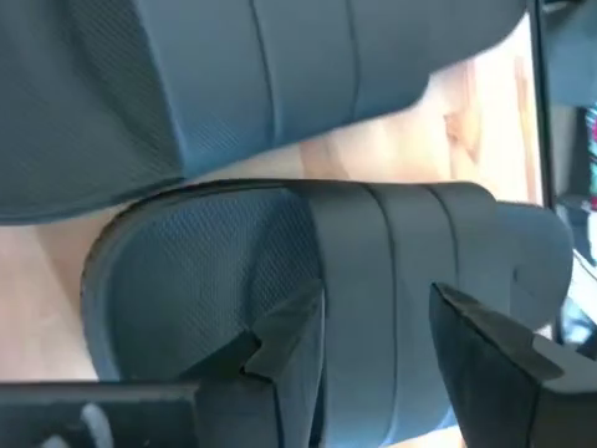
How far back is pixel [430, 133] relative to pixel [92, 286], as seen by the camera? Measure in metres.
0.101
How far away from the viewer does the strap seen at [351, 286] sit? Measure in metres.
0.117
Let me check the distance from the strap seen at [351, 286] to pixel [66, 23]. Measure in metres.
0.096
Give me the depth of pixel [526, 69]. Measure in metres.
0.244
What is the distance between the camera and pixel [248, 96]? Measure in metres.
0.103
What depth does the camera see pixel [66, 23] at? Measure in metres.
0.098
